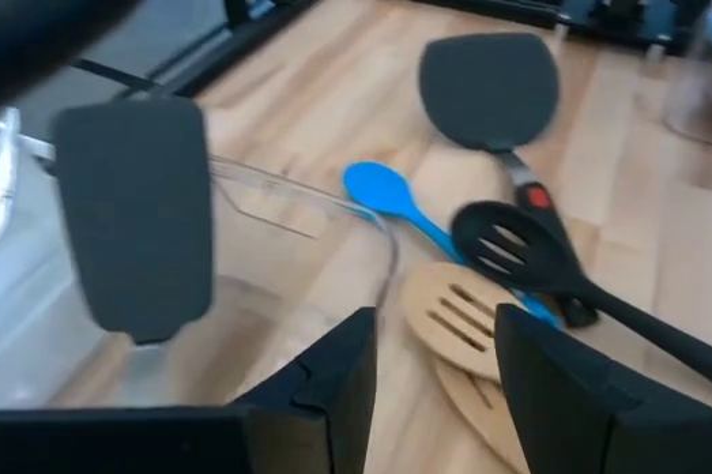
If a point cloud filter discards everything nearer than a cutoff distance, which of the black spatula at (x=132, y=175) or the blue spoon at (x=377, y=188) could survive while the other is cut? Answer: the blue spoon
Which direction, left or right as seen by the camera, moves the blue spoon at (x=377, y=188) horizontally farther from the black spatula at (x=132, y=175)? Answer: right
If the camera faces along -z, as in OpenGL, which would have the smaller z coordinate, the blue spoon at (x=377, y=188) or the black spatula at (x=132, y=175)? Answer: the blue spoon
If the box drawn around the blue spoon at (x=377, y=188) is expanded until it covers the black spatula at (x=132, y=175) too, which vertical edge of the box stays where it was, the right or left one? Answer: right
